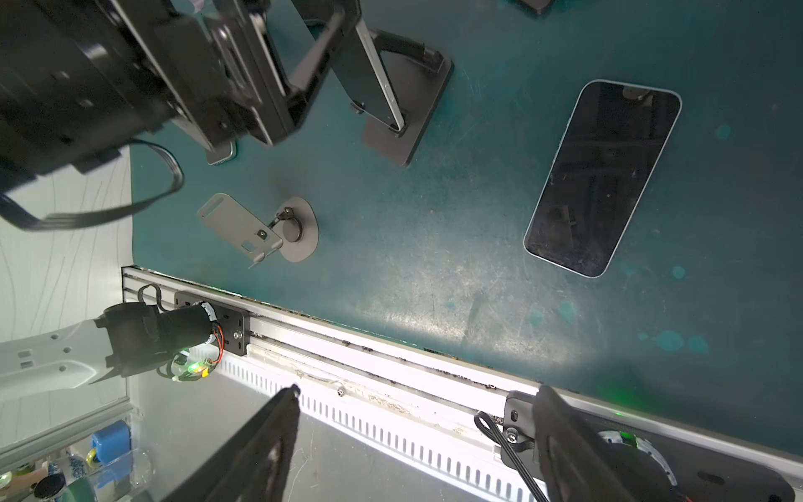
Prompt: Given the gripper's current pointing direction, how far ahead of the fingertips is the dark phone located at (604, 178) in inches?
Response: 6.8

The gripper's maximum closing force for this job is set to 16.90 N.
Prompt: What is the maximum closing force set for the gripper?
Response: 16.90 N

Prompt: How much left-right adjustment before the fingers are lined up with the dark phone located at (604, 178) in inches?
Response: right: 6.3

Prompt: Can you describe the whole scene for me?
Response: A dark green work surface holds a phone lying flat, a black stand with a device resting on it, and a small grey stand with a round base. Black robot parts reach in from the upper left, and a white and black arm sits by the metal rail along the table's edge. Black gripper fingers show at the bottom, and some bottles and other items are in the lower left corner.

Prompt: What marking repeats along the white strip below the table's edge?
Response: A row of small slots

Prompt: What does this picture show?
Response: It shows a robot workstation with a phone and small device stands on a dark green tabletop.

